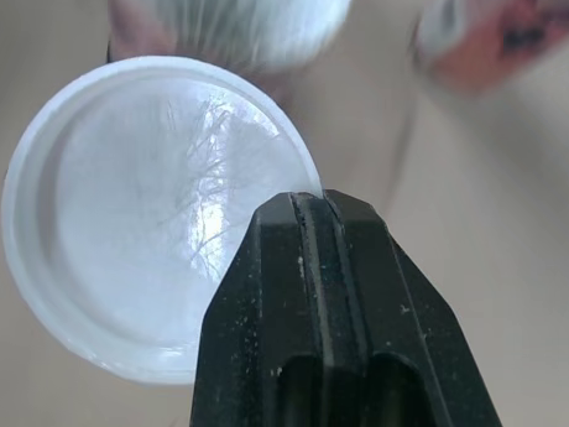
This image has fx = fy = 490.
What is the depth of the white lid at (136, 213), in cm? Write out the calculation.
True size: about 6.6 cm
Endpoints: (54, 334), (233, 74)
Size in pixels = sqrt((233 - 54)^2 + (334 - 74)^2) = 316 px
Depth = focal length * true size / size in pixels = 490 * 6.6 / 316 = 10.2 cm
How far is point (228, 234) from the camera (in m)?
0.111
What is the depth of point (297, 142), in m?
0.110
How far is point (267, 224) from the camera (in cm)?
7.5
